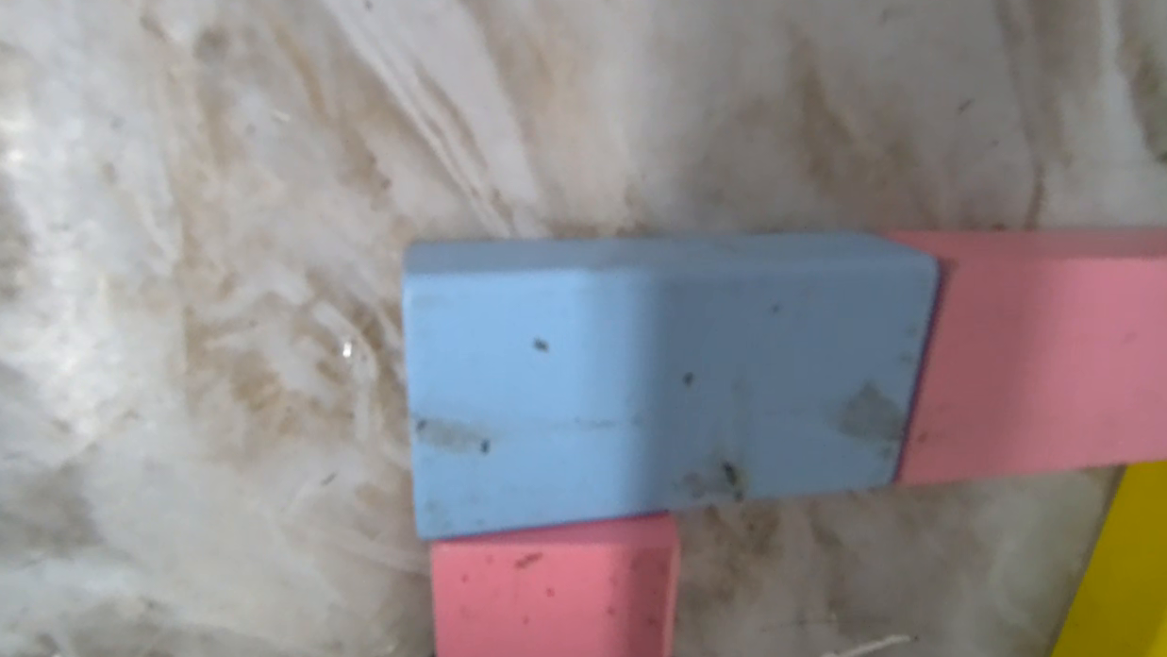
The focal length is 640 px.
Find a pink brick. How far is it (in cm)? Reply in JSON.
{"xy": [550, 602], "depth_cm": 7.5}
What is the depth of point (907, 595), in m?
0.112
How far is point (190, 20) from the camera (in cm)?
6.3
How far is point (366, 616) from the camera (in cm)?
9.1
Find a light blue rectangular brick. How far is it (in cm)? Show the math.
Position in the image: (632, 374)
Opposite edges: (409, 391), (915, 375)
Size in the image = sqrt((915 - 409)^2 + (391 - 375)^2) = 506 px
Real size: about 6.0 cm
Depth = focal length * real size / size in the image = 640 * 6.0 / 506 = 7.6 cm
